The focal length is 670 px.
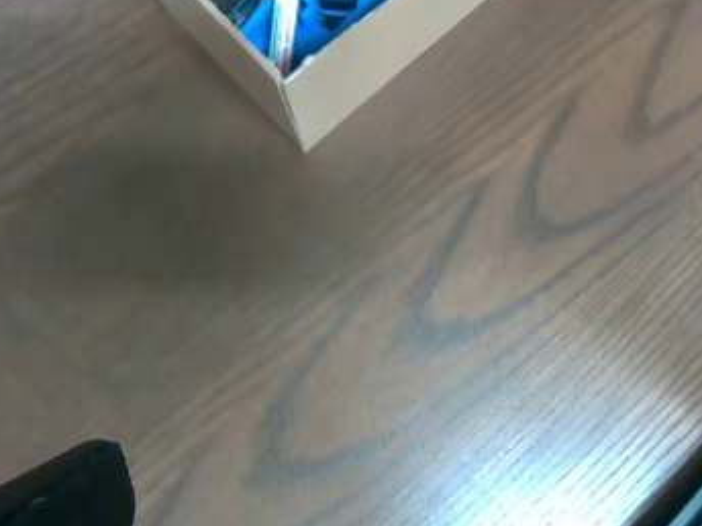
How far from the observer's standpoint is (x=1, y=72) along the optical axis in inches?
17.09

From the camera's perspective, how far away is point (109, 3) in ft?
1.44

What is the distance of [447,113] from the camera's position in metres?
0.41

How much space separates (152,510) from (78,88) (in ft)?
0.84

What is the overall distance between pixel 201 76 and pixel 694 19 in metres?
0.33

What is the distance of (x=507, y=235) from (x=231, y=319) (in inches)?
6.67

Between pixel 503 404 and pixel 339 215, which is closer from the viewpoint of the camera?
pixel 503 404

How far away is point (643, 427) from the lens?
366 millimetres

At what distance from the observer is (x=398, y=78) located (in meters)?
0.42

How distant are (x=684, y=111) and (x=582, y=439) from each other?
0.714ft

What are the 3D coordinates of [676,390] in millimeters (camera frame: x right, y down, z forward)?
(190, 75, 369)

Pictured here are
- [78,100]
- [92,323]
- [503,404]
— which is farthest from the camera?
[78,100]

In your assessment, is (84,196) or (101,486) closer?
(101,486)

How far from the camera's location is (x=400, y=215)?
0.40 meters

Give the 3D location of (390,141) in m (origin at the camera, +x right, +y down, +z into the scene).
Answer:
(0.026, -0.075, 0.409)

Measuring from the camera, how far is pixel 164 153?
0.42 m

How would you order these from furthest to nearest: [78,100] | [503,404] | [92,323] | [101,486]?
[78,100] → [92,323] → [503,404] → [101,486]

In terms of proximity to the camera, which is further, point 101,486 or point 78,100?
point 78,100

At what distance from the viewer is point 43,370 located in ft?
1.30

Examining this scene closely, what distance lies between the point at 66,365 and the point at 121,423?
0.05 m

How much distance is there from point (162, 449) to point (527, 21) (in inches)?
13.49

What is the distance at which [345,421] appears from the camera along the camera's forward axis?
14.91 inches

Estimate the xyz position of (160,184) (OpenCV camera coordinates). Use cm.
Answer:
(-11.3, -4.7, 41.3)
